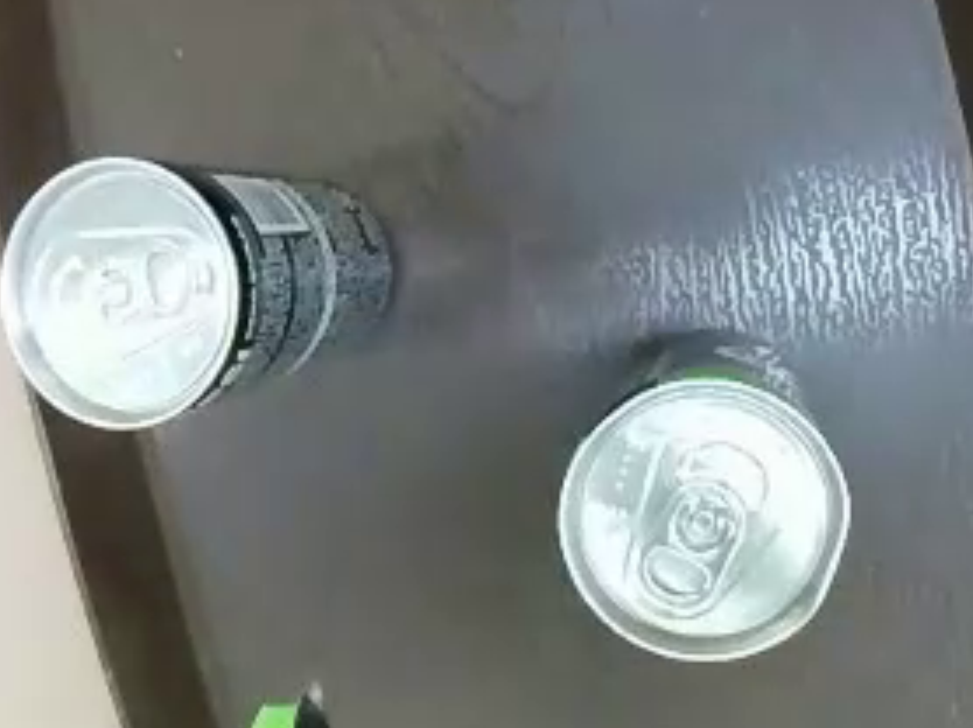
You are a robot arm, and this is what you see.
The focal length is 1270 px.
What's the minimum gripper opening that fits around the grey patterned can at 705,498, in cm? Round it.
5 cm
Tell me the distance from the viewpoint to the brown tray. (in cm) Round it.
34 cm
